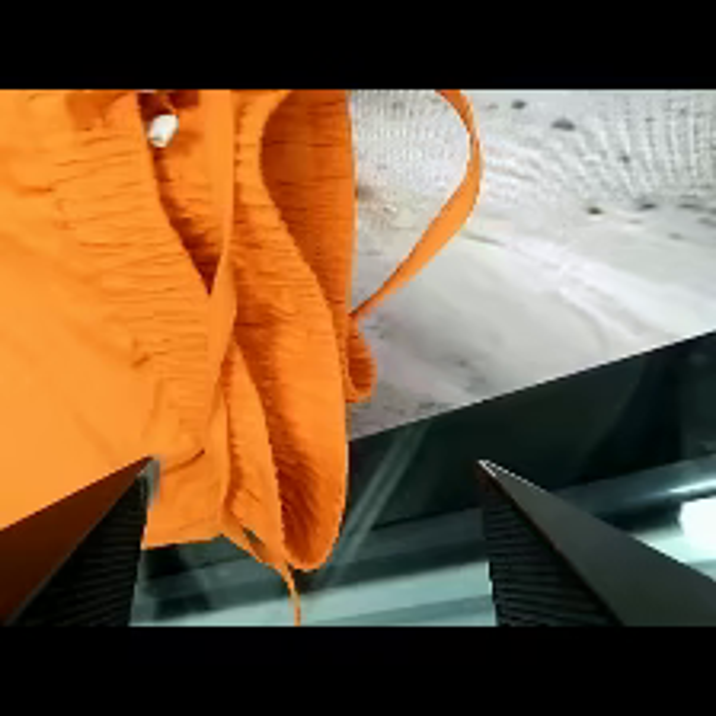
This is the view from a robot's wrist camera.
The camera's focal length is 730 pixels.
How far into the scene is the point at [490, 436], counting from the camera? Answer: 304 millimeters
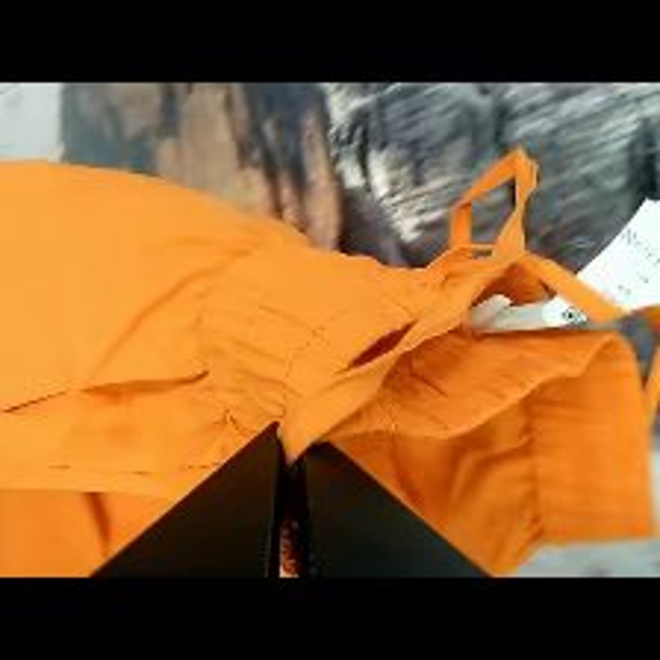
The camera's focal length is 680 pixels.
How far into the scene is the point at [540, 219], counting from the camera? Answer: 350 millimeters
